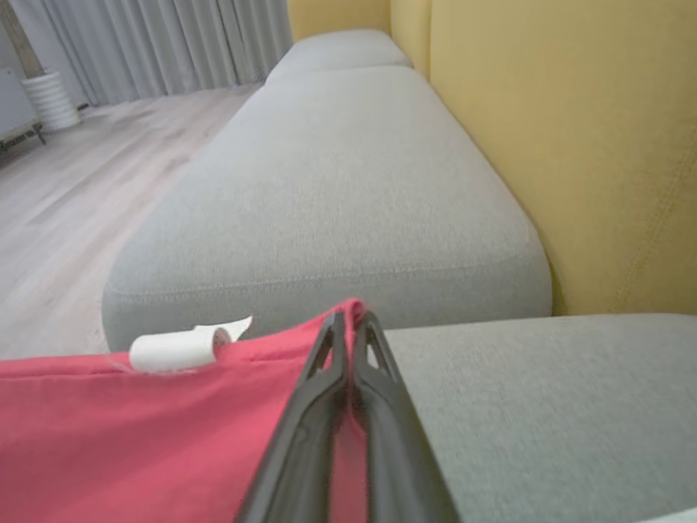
lens-to-point (257, 84) distance:
3.1 m
point (158, 240) observed depth:
0.5 m
point (19, 24) distance from viewpoint:
2.4 m
